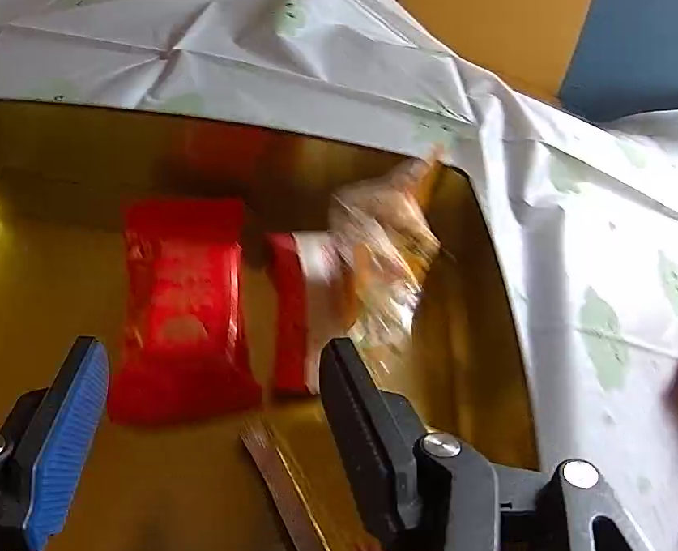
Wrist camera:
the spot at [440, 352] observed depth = 24 centimetres
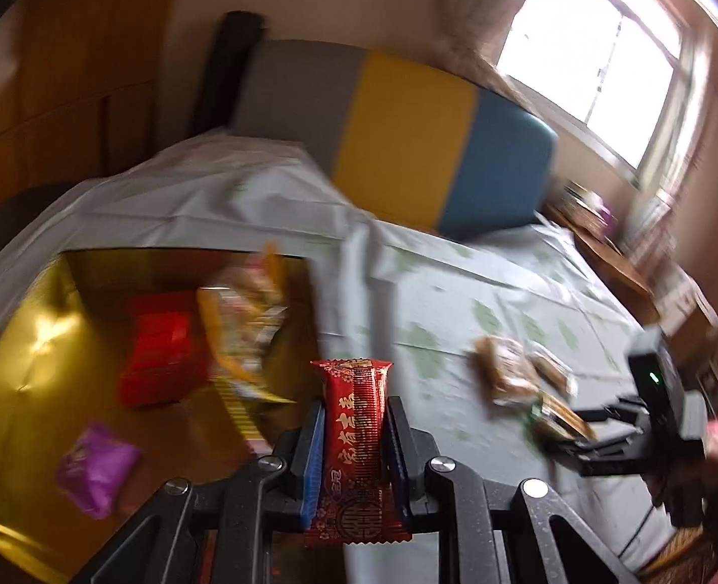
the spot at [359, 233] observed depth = 44 centimetres
